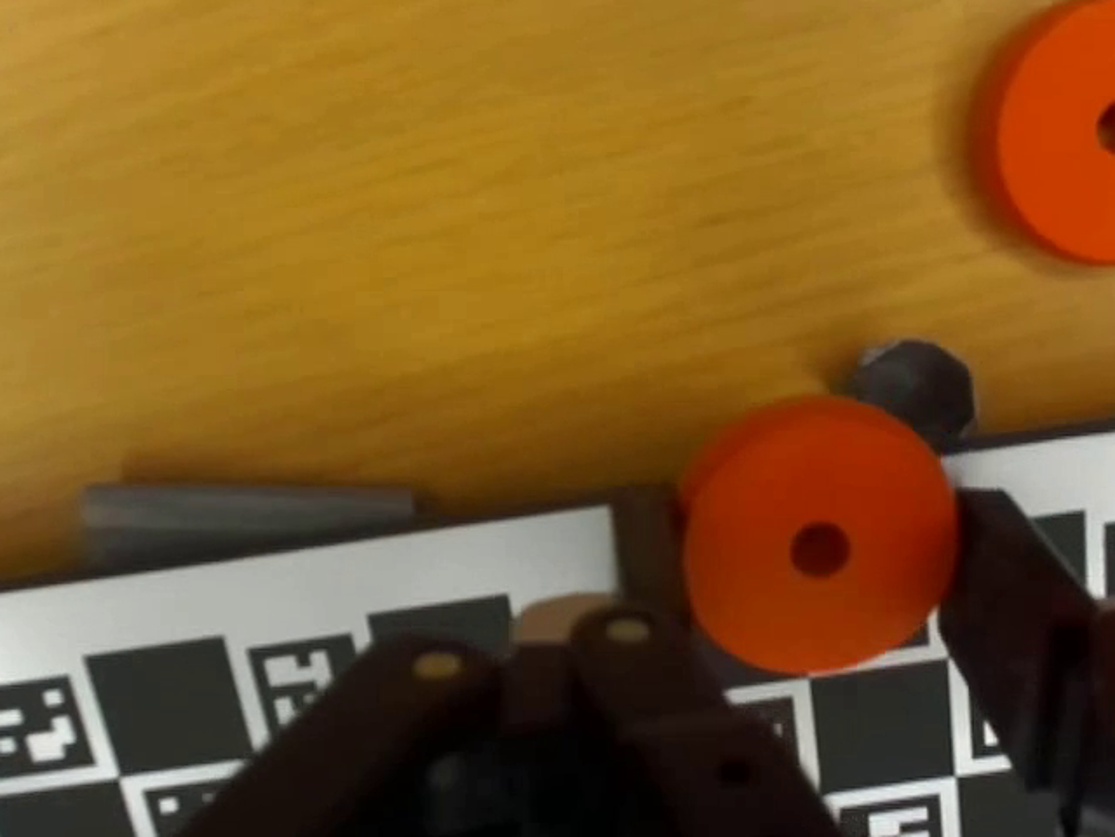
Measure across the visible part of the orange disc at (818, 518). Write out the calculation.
Real span ≈ 3.7 cm
Endpoints: (813, 397), (826, 674)
Span in pixels = √((826 − 813)² + (674 − 397)²) = 277 px
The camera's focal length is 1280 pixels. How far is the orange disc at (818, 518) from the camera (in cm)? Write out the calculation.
Depth = focal length × real span ÷ span in pixels = 1280 × 3.7 ÷ 277 = 17.1 cm
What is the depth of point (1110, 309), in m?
0.191
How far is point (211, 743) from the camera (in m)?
0.183
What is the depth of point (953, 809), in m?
0.191
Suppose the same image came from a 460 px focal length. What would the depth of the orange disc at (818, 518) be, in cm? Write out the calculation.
Depth = focal length × real span ÷ span in pixels = 460 × 3.7 ÷ 277 = 6.1 cm
